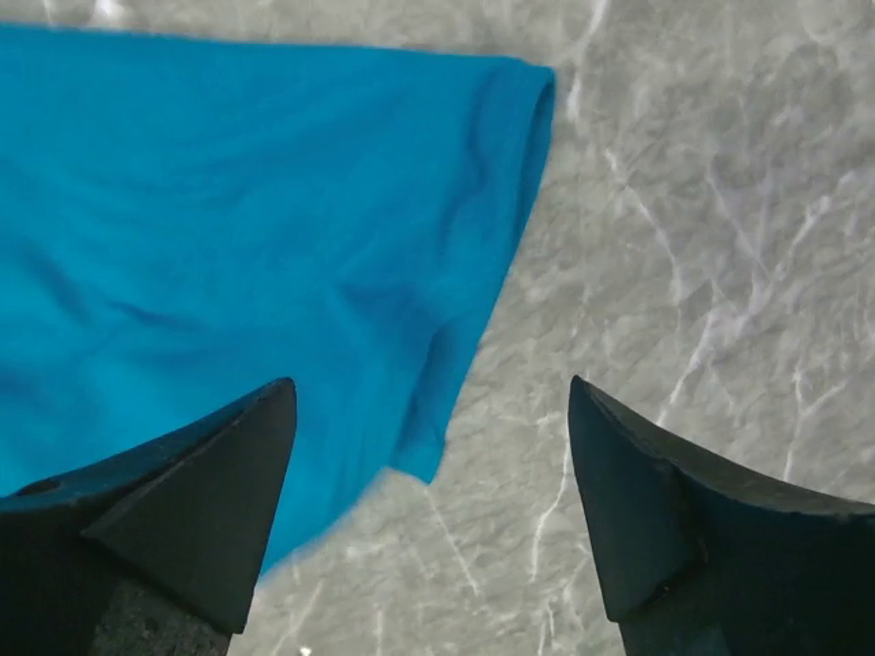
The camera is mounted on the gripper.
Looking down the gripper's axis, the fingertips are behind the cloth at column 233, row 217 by 5.0 inches.
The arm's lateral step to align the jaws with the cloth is 4.0 inches left.
